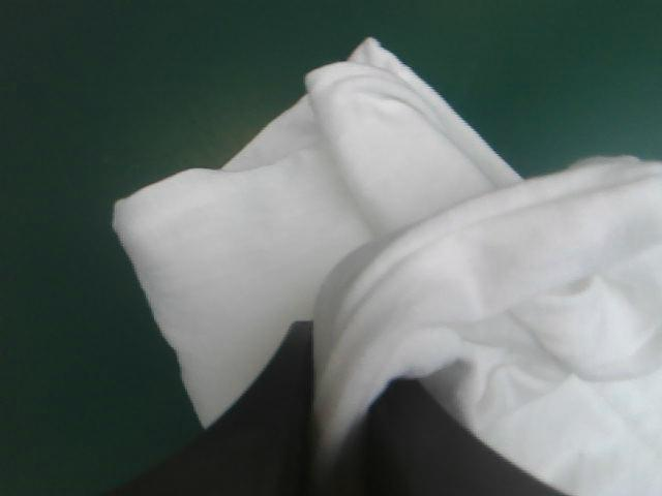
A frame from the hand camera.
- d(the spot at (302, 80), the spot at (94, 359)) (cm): 14
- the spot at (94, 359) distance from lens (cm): 21
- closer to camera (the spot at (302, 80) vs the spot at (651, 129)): spot at (651, 129)
